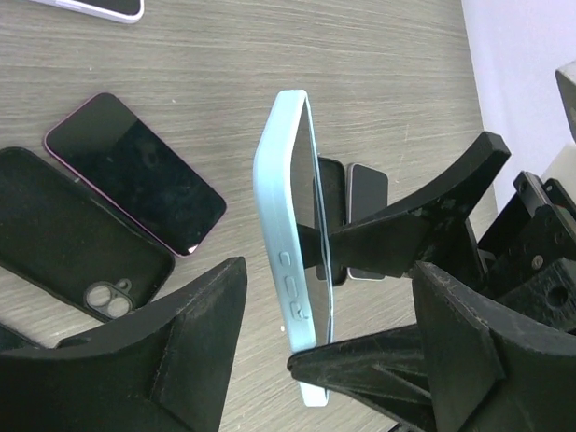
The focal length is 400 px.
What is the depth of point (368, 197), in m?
0.529
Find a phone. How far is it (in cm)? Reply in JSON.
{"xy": [105, 146], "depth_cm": 32.9}
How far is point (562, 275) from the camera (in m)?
0.135
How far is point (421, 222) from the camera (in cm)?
22.3
